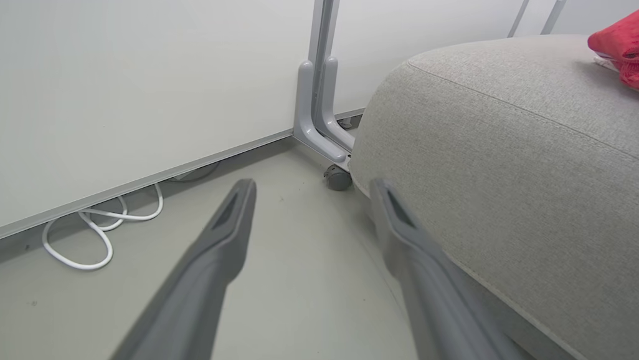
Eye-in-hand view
(1) Tell me how far into the scene the wall at [80, 73] sits, measured from the camera.
Solution: 39.6 cm
(2) distance camera the seat at [546, 186]
Solution: 30.9 cm
(3) Find the distance between pixel [466, 213] and the camera.
Solution: 38.5 cm
(4) Depth order question: does pixel [134, 295] come after pixel [506, 254] going away from the camera? Answer yes or no.
Solution: yes
